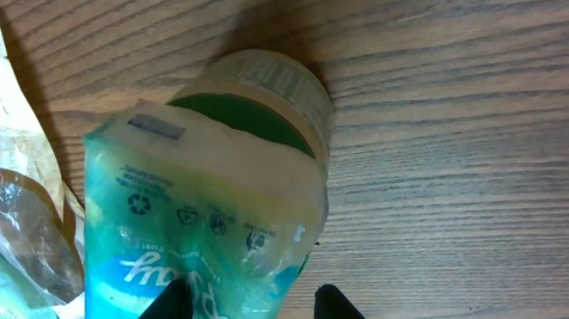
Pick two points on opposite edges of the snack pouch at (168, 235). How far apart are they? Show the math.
Real size ≈ 4.7 cm
Edge pixels: (87, 218), (301, 263)
Size in pixels = √((301 - 87)² + (263 - 218)²) = 219 px
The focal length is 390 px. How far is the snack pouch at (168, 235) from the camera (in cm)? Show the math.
Distance = focal length × real size / size in pixels = 390 × 4.7 / 219 = 8.4 cm
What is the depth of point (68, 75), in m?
0.20
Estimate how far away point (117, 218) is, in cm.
8.1
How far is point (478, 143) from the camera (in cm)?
16.9
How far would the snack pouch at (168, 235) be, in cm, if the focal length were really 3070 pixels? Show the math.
Distance = focal length × real size / size in pixels = 3070 × 4.7 / 219 = 65.9 cm
